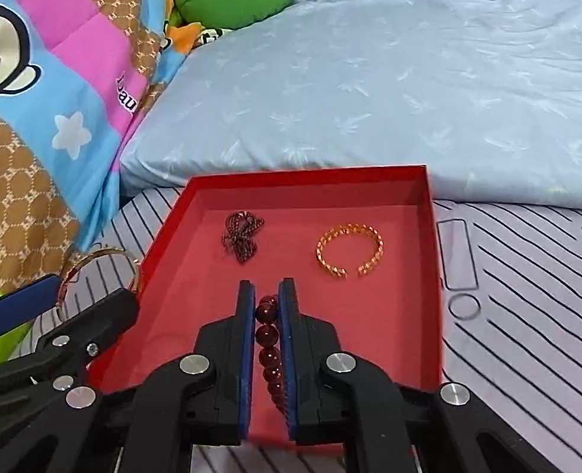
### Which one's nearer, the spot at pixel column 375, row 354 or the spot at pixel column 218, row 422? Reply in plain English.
Between the spot at pixel column 218, row 422 and the spot at pixel column 375, row 354, the nearer to the camera turns out to be the spot at pixel column 218, row 422.

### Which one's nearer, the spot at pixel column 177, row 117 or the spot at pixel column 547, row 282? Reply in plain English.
Between the spot at pixel column 547, row 282 and the spot at pixel column 177, row 117, the nearer to the camera turns out to be the spot at pixel column 547, row 282.

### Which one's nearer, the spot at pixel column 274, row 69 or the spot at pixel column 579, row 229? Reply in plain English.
Between the spot at pixel column 579, row 229 and the spot at pixel column 274, row 69, the nearer to the camera turns out to be the spot at pixel column 579, row 229.

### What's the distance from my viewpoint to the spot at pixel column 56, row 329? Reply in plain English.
Relative to the camera, the spot at pixel column 56, row 329 sits at a depth of 113 mm.

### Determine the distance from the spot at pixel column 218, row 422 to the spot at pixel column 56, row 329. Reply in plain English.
The spot at pixel column 218, row 422 and the spot at pixel column 56, row 329 sit about 87 mm from each other.

